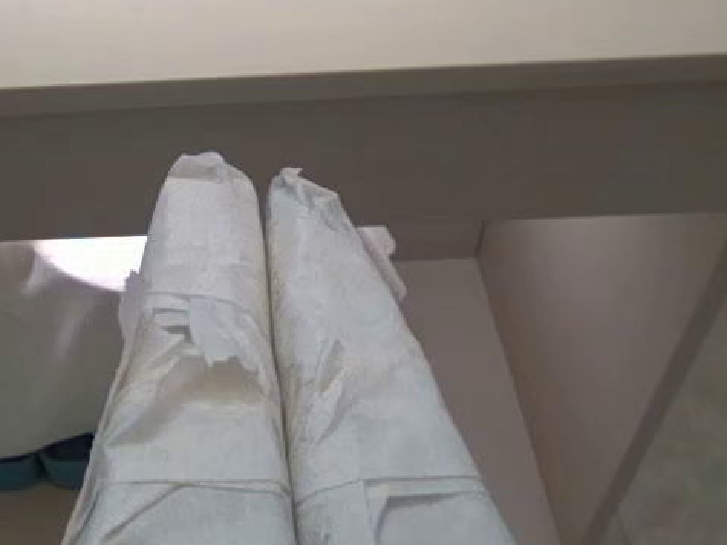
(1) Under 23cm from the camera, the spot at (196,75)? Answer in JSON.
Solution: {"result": false}
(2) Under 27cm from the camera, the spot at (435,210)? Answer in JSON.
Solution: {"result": false}
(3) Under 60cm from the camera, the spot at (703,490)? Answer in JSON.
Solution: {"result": false}
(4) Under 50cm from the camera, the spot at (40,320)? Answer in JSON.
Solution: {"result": false}
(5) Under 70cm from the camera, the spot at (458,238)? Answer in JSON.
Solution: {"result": false}
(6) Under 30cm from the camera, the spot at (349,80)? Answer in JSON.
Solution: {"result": false}
